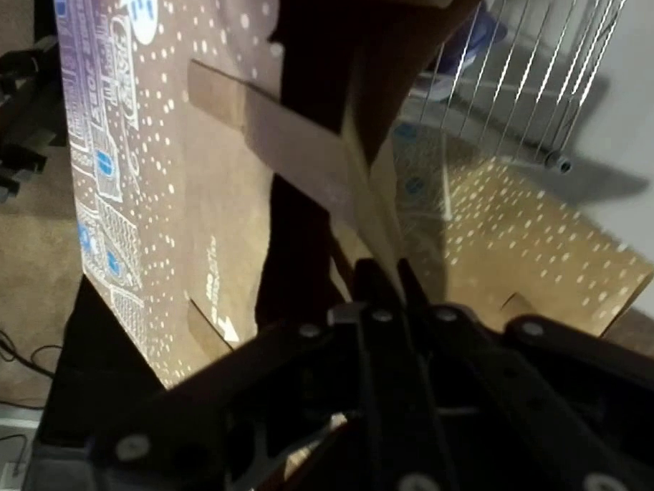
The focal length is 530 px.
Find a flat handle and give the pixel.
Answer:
(297,145)

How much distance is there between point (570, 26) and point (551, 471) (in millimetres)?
787

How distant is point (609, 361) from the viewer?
0.366 feet

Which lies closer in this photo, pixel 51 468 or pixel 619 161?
pixel 619 161

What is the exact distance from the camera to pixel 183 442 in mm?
86

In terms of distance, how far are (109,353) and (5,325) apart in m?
0.628

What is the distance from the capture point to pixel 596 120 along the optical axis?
0.830m

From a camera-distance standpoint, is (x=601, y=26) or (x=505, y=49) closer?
(x=601, y=26)

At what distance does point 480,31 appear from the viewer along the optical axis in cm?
74.8

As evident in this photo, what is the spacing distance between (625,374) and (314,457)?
0.214 ft

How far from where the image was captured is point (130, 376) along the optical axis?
1398mm

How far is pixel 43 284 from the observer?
1747 millimetres

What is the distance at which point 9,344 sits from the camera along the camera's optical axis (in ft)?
5.976

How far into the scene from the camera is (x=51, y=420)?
1.187 m

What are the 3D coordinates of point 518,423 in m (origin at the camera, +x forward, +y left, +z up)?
(0.087, -0.031, -0.029)

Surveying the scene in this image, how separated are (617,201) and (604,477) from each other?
0.798m

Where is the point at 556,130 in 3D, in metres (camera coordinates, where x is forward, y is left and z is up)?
(0.731, -0.308, 0.156)

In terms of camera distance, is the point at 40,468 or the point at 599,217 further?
the point at 40,468
